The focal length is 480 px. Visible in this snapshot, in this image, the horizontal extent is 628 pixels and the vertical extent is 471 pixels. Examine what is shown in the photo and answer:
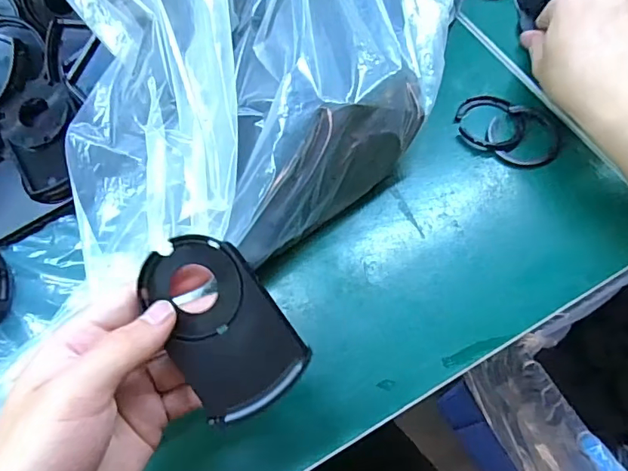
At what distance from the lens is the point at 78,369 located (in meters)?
0.194

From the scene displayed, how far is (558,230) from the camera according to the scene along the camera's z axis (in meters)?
0.332

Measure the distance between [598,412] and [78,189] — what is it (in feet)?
2.322

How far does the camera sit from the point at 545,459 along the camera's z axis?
2.000 feet

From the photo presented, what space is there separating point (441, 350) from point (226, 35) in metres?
0.235

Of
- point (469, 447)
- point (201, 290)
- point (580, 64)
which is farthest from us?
point (469, 447)

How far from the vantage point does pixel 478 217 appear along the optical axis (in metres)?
0.341

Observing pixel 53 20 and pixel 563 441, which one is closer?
pixel 53 20

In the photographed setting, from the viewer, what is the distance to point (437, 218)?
0.343 metres

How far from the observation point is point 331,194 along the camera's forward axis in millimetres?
318

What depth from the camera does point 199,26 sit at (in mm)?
295

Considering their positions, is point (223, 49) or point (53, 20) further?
point (53, 20)

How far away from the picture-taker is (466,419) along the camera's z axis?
40.08 inches

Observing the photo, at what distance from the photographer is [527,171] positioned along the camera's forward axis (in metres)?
0.353

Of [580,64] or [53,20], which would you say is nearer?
[580,64]

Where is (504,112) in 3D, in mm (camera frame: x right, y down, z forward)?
(147, -95, 372)

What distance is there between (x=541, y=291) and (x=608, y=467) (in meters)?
0.343

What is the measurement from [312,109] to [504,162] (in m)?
0.165

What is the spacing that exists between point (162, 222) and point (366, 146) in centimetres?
13.4

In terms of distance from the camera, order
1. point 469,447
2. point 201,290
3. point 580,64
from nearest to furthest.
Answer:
point 201,290 → point 580,64 → point 469,447

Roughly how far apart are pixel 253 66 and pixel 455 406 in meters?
0.919

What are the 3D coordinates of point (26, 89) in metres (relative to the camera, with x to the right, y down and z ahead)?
(-0.213, -0.109, 0.359)

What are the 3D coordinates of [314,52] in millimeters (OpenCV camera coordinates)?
(0, -110, 291)
